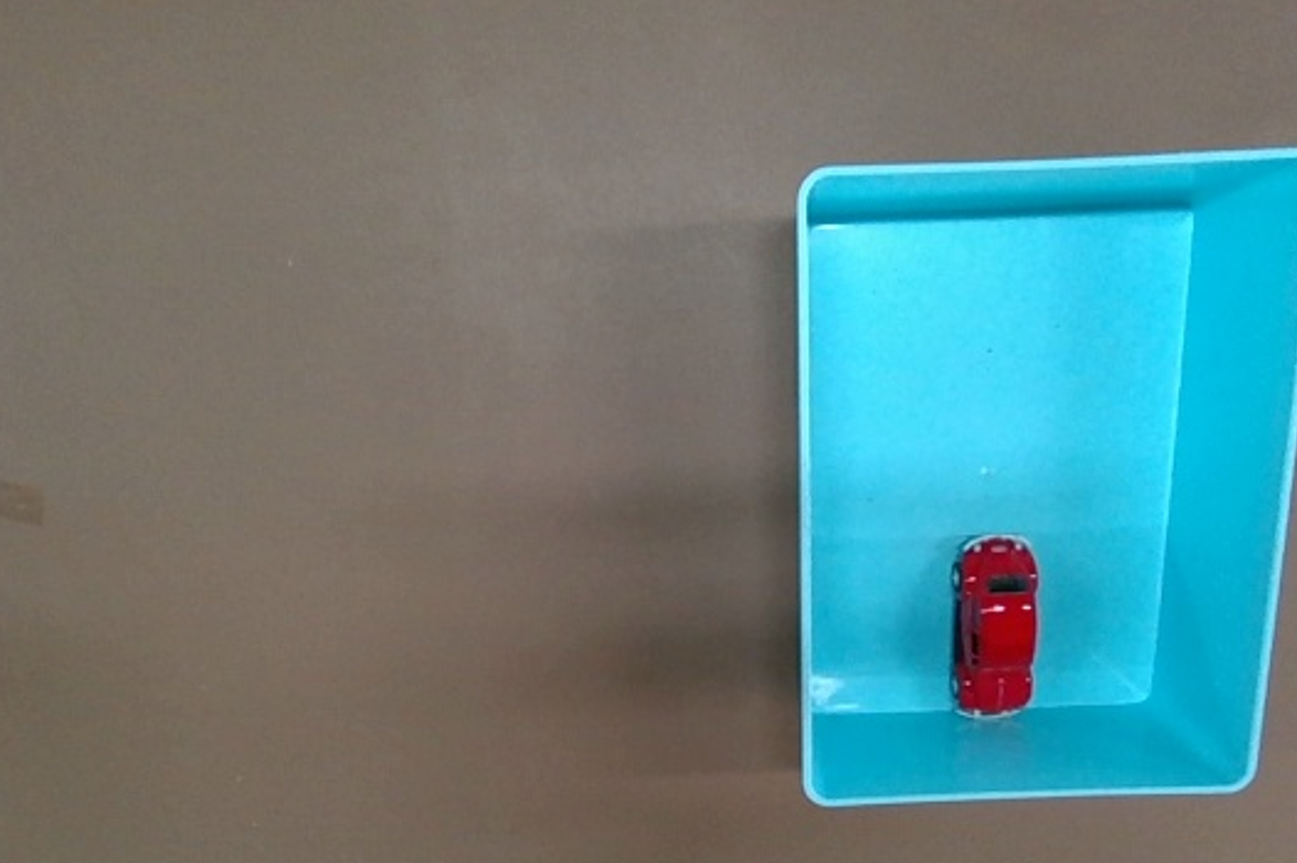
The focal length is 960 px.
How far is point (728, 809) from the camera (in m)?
0.621
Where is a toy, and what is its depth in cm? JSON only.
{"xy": [992, 575], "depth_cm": 55.1}
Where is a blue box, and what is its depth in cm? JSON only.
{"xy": [1054, 353], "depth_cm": 54.7}
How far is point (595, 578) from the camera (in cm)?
58.4
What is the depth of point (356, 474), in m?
0.571
